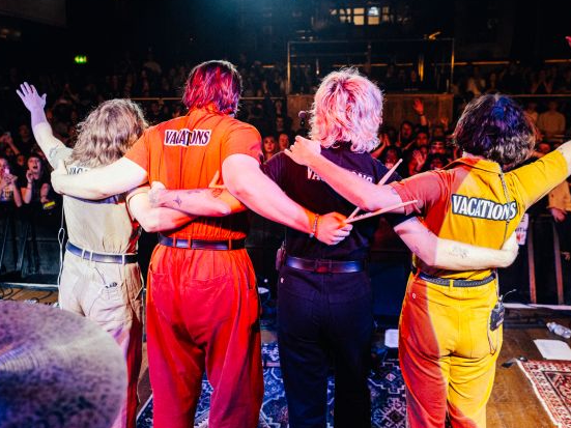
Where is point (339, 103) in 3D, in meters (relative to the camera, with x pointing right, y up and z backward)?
(0.22, 0.45, -1.75)

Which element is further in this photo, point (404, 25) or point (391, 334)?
point (404, 25)

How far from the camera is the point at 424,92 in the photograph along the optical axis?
1078cm

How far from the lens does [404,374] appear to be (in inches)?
76.4

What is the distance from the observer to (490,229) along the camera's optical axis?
5.77 ft

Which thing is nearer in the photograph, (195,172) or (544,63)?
(195,172)

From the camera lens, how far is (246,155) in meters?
1.74

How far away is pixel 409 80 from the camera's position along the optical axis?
36.7 ft

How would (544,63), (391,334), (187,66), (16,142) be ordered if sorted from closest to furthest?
(391,334)
(16,142)
(544,63)
(187,66)

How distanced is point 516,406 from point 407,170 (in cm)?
469

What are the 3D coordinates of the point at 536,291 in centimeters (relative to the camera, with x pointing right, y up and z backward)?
(287, -89, -493)

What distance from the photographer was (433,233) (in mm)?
1764

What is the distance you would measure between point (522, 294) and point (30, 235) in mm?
5997

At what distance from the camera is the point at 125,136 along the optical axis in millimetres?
2277

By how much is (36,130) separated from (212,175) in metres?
1.29

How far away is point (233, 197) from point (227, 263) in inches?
11.5

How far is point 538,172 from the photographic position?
1.81 meters

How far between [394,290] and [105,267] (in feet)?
9.29

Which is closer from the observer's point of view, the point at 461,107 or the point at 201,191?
the point at 201,191

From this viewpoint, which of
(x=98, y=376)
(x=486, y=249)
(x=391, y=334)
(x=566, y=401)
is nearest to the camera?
(x=98, y=376)

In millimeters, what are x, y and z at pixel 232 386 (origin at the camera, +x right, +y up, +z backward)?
(-219, -717, -1872)

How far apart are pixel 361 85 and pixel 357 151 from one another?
0.27 m

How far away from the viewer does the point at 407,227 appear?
1.71 m
